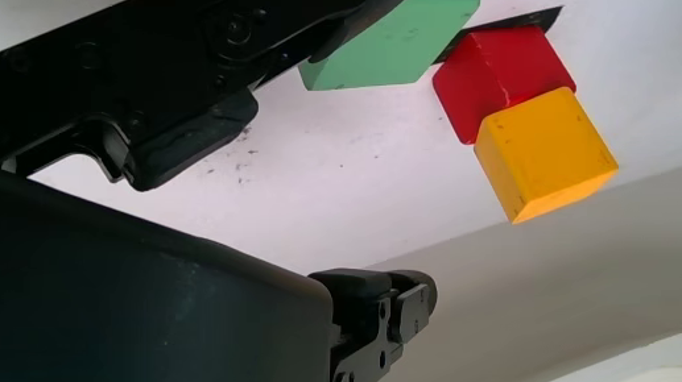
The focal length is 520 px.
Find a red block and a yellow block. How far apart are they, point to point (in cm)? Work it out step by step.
Red block: pixel (496, 69), depth: about 25.6 cm
Yellow block: pixel (542, 154), depth: about 23.9 cm
Gap across the image: about 4.5 cm
Depth gap = 25.6 - 23.9 = 1.7 cm
Distance = sqrt(gap across the image^2 + depth gap^2) = sqrt(4.5^2 + 1.7^2) = 4.8 cm
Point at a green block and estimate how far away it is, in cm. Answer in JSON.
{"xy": [396, 49], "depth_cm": 18.1}
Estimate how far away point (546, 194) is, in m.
0.232
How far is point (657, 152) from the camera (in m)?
0.615
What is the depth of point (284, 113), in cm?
28.6
